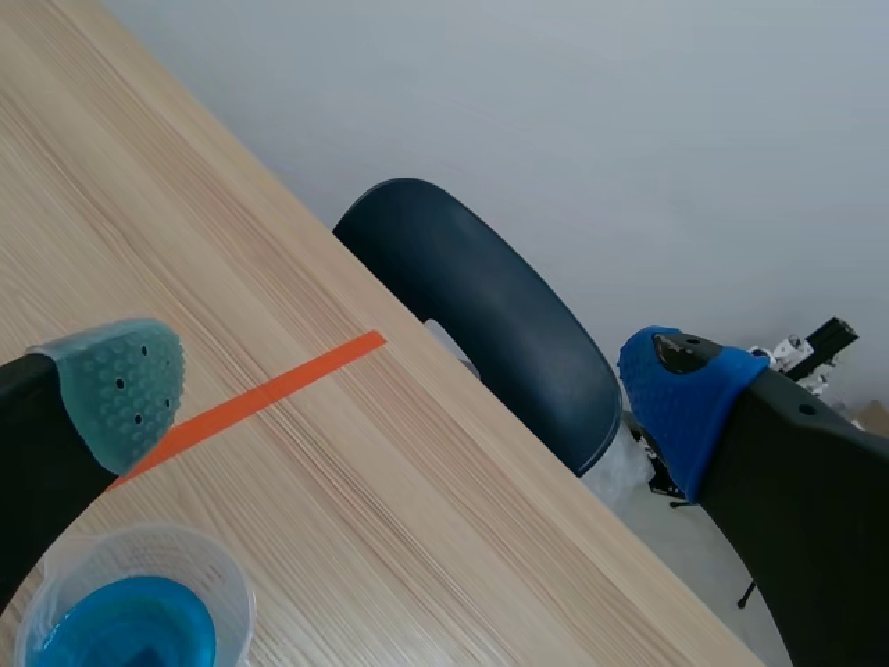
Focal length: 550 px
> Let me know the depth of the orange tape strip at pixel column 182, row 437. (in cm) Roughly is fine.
39 centimetres
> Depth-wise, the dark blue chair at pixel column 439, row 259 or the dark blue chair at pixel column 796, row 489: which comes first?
The dark blue chair at pixel column 796, row 489
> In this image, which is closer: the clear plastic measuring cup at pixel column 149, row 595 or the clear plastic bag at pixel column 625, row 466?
The clear plastic measuring cup
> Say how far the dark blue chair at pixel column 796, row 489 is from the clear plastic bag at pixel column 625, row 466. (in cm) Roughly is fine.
198 centimetres
